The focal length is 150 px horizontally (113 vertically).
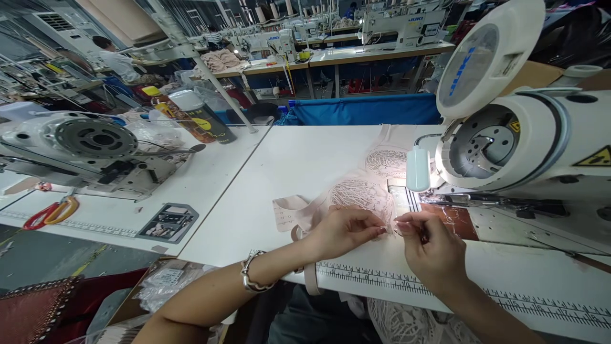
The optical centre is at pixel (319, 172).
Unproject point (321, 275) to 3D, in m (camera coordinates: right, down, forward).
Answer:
(0.003, 0.221, 0.243)

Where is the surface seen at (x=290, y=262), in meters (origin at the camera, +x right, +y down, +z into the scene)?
(-0.038, 0.158, 0.197)

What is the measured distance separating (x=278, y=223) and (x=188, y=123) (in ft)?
1.638

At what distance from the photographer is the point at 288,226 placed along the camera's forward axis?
0.981 ft

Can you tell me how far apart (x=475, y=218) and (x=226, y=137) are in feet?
2.354

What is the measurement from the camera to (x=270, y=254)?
221mm

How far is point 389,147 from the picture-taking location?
16.49 inches

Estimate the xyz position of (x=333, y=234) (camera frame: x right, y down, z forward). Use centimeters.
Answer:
(1.9, 10.8, 19.7)

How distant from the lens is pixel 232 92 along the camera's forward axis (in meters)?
1.999

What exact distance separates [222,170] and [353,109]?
0.640 metres

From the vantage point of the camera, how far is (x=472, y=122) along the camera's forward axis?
0.177 meters

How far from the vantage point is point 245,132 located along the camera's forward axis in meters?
0.570

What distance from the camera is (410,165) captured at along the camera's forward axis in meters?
0.219

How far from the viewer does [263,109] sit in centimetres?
70.7

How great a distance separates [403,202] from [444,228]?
0.136m

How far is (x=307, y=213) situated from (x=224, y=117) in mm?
838

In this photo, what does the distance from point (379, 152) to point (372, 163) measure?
0.059 m

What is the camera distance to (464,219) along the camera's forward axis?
27.6 centimetres
